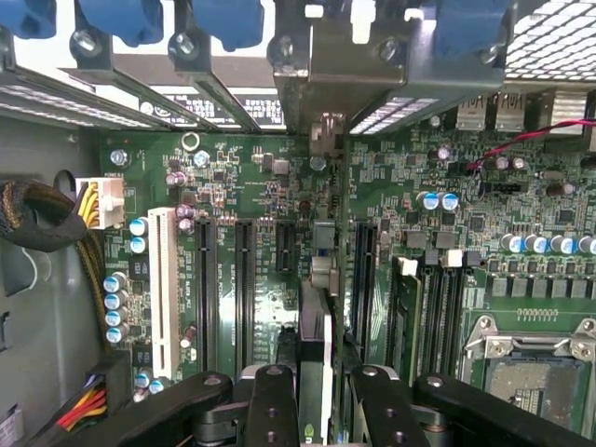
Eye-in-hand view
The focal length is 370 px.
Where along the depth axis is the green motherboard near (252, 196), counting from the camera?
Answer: 18.6 centimeters
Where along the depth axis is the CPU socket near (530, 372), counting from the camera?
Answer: 19.8 centimeters
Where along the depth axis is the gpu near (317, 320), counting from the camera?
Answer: 13.4 centimeters
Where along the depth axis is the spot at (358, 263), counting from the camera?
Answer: 18.7 centimeters
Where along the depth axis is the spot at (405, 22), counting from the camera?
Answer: 7.1 centimeters
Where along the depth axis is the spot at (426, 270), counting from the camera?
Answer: 18.4 centimeters
